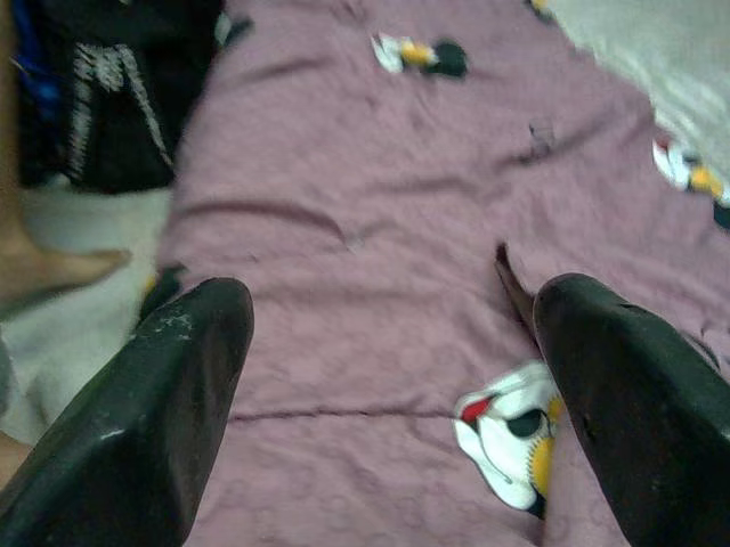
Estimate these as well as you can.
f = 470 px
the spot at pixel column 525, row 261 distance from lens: 284 mm.
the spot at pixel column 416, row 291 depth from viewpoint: 309 mm.
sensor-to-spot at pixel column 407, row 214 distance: 361 mm.
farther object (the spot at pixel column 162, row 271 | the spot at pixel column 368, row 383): The spot at pixel column 162, row 271.
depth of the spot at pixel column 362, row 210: 360 mm.
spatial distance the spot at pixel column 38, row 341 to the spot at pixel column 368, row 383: 810 mm.
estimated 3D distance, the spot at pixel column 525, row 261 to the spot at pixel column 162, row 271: 265 mm.
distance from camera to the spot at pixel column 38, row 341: 821 mm.
